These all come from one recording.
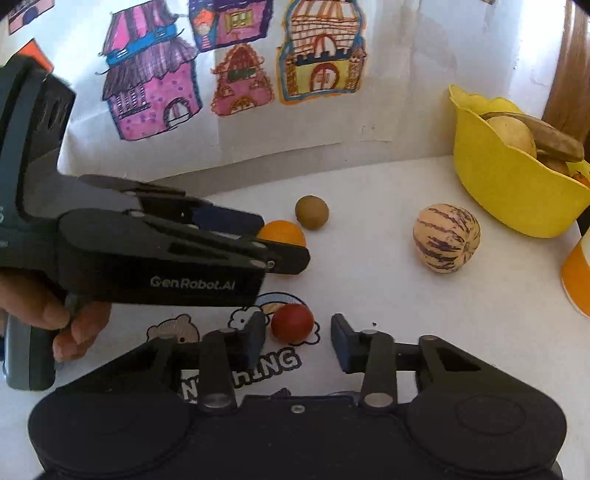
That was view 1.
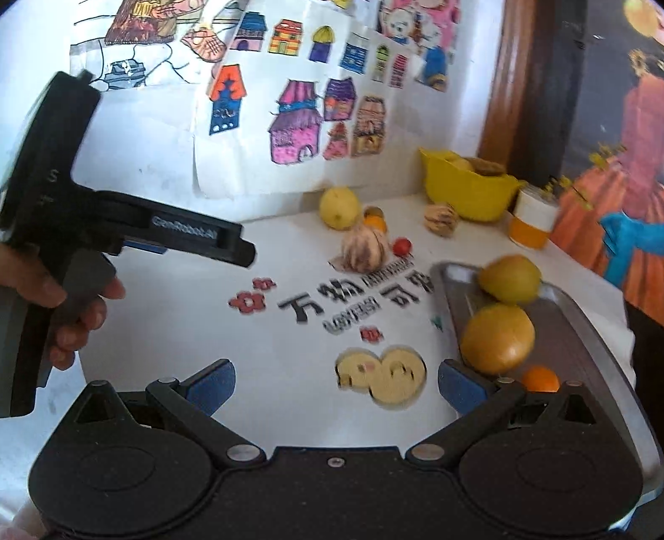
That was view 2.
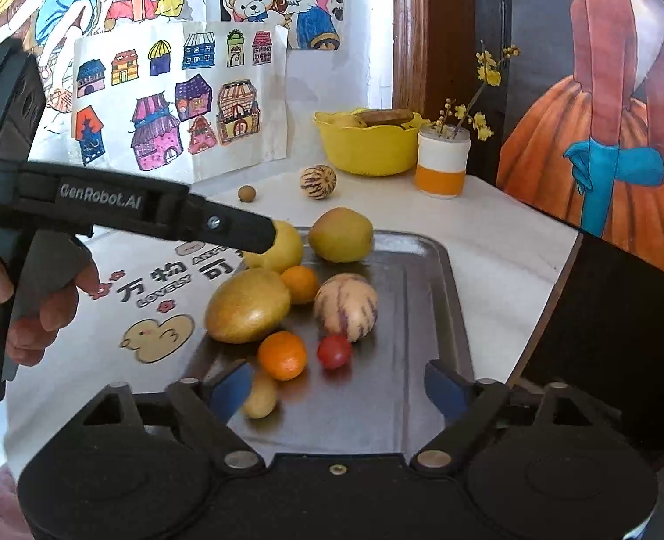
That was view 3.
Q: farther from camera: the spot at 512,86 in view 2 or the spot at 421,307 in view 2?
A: the spot at 512,86 in view 2
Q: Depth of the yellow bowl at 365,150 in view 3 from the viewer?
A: around 500 millimetres
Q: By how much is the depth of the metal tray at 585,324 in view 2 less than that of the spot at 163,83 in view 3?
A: 94 millimetres
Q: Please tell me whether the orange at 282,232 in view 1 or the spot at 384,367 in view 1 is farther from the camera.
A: the orange at 282,232 in view 1
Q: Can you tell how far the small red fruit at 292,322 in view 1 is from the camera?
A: around 153 millimetres
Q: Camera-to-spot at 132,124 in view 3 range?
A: around 368 millimetres
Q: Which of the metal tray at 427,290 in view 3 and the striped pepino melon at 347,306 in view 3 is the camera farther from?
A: the metal tray
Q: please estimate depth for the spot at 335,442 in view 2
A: around 162 millimetres
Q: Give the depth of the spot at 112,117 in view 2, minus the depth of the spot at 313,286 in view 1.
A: 29 millimetres
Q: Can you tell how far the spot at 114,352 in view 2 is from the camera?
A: around 185 millimetres
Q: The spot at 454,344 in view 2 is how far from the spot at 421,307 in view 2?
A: around 67 millimetres
